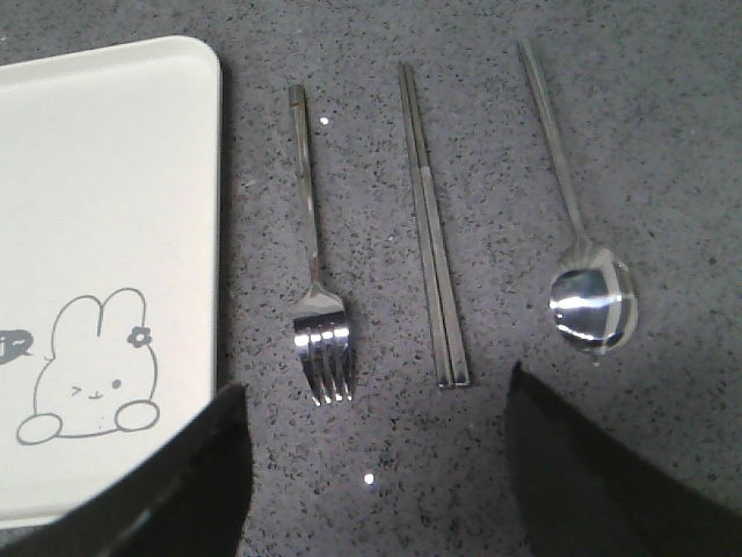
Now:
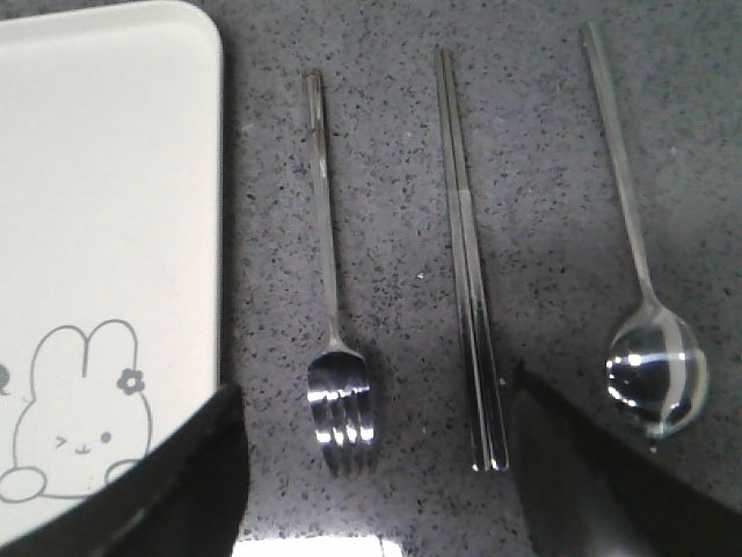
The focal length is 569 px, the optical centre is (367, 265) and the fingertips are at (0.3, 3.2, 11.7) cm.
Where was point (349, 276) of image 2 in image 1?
[329, 243]
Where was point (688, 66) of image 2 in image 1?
[608, 65]
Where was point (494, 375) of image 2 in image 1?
[454, 311]
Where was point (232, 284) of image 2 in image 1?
[228, 255]
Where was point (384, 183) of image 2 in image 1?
[358, 169]
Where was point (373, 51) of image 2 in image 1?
[347, 69]
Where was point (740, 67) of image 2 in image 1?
[651, 62]
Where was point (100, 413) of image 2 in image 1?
[111, 364]
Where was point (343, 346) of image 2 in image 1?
[325, 298]
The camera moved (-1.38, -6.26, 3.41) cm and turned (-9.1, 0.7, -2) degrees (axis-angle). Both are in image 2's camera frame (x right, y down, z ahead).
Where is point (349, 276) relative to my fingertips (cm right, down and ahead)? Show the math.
Same point in image 1: (329, 243)
Lens distortion: small
With the camera's turn undone = (329, 243) rotated by (9.1, -0.7, 2) degrees = (324, 150)
Shift in y = 150 − 276 = -126 px
Pixels from centre = 150 − 265 = -115 px
Depth = (focal length × move down − pixels from centre × move ahead) / shift = (569 × (-6.26) − (-115) × 3.41) / (-126) = (-3561.94 − (-392.15)) / (-126) = -3169.79 / (-126) = 25.2 cm
Right of the camera = (x − centre x) × depth / focal length = (349 − 367) × 25.2 / 569 = -0.8 cm
Down from the camera = (y − centre y) × depth / focal length = (276 − 265) × 25.2 / 569 = 0.5 cm
Offset = (right, down, depth) − fingertips = (-0.8, 0.5, 25.2) − (0.3, 3.2, 11.7) = (-1.1, -2.7, 13.5) cm
Between the fingers? no
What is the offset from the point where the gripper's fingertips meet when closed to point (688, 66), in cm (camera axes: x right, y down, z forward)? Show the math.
Same point in image 1: (608, 65)
Lens distortion: small
With the camera's turn undone = (608, 65) rotated by (9.1, -0.7, 2) degrees = (626, -33)
Shift in y = -33 − 66 = -99 px
Pixels from centre = -33 − 265 = -298 px
Depth = (focal length × move down − pixels from centre × move ahead) / shift = (569 × (-6.26) − (-298) × 3.41) / (-99) = (-3561.94 − (-1016.18)) / (-99) = -2545.76 / (-99) = 25.7 cm
Right of the camera ≈ 14.3 cm
Down from the camera ≈ -8.8 cm
Offset = (right, down, depth) − fingertips = (14.3, -8.8, 25.7) − (0.3, 3.2, 11.7) = (14.0, -12.0, 14.0) cm
Between the fingers? no
